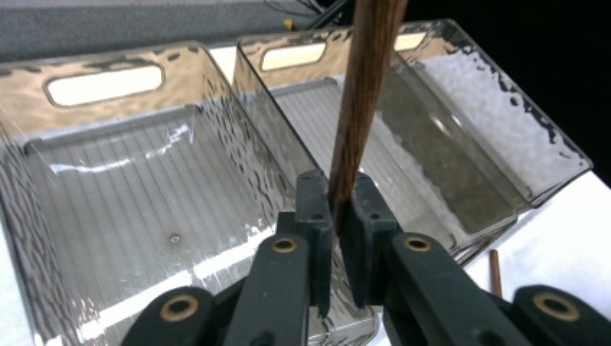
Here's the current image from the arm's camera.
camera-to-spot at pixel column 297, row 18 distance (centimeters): 155.6
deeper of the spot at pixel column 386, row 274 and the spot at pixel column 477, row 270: spot at pixel column 477, row 270
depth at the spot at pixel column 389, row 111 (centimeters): 37.0
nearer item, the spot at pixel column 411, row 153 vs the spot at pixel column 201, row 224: spot at pixel column 201, row 224
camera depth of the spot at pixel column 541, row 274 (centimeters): 34.8
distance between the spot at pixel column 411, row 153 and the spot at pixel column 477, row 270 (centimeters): 14.2
